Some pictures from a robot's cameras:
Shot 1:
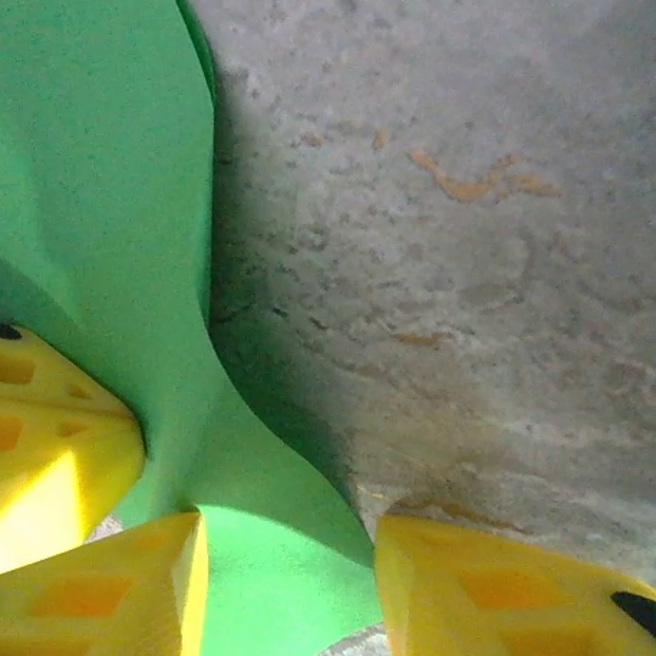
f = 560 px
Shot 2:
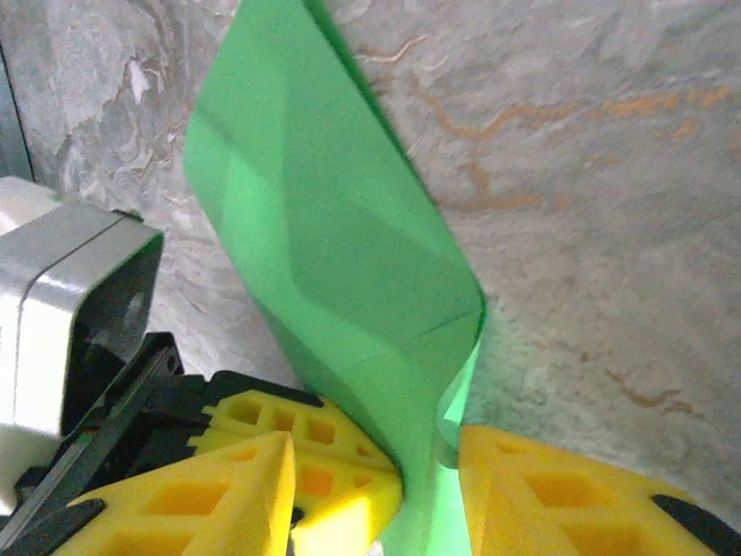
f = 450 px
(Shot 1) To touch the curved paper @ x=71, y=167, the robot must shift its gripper 4.1 centimeters to the left, 5.4 centimeters up and 3.6 centimeters forward.
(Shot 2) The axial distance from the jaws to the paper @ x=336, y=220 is 5.8 centimeters.
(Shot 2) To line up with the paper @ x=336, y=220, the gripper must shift left.
